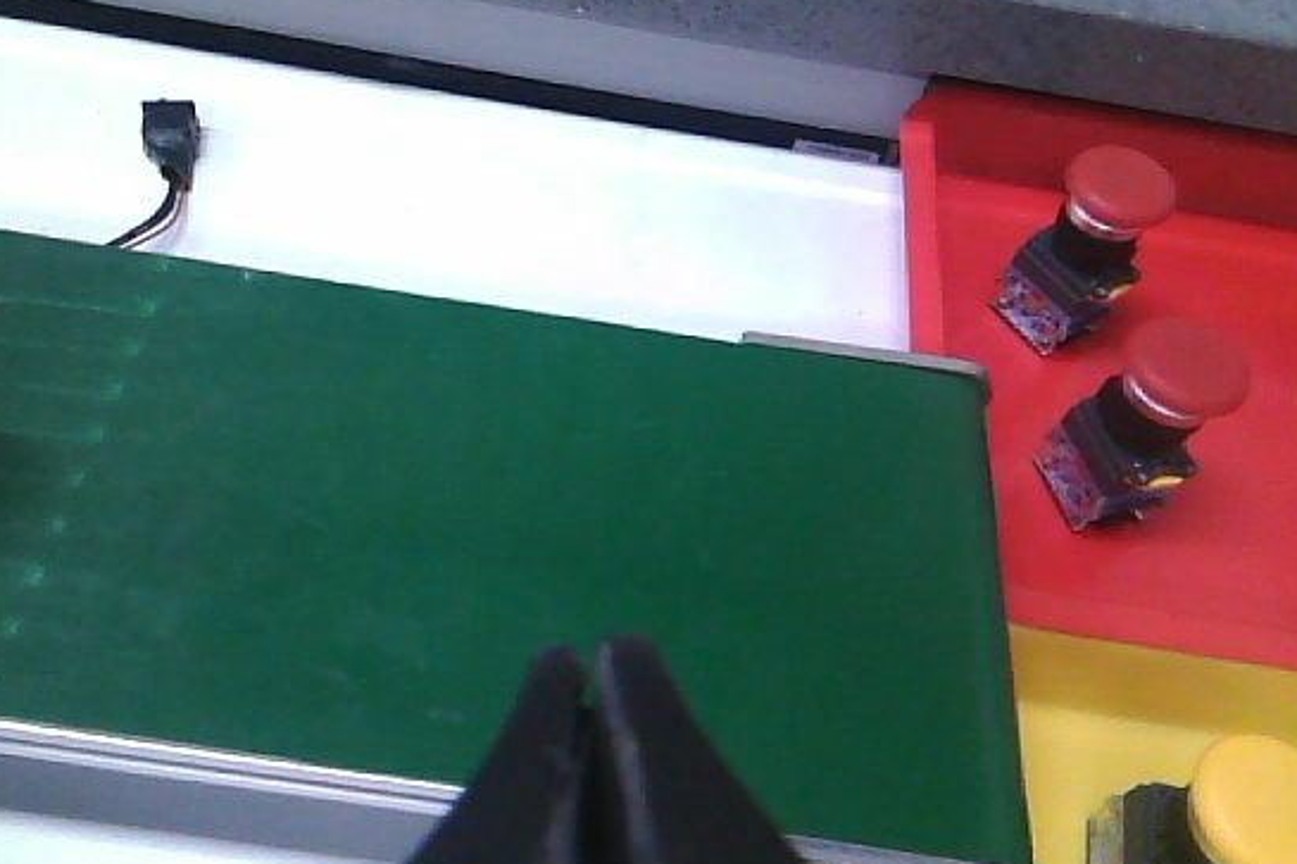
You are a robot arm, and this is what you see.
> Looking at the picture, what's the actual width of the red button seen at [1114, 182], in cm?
3.6 cm
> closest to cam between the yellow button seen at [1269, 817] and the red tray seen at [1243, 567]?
the yellow button
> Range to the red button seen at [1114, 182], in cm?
40.9 cm
